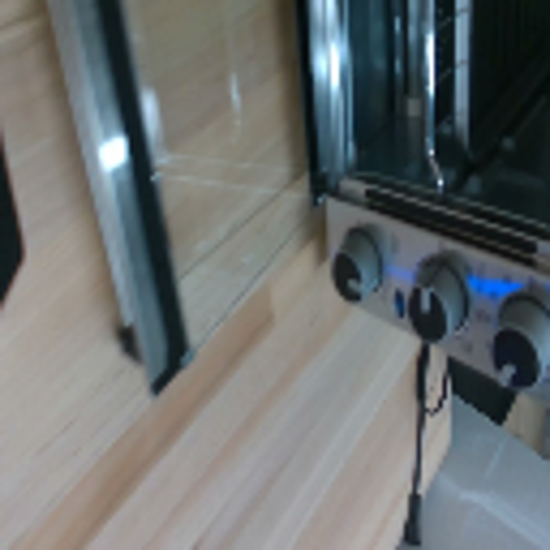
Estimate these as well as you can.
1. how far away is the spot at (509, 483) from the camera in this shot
Around 0.777 metres.
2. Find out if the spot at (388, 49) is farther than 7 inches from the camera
yes
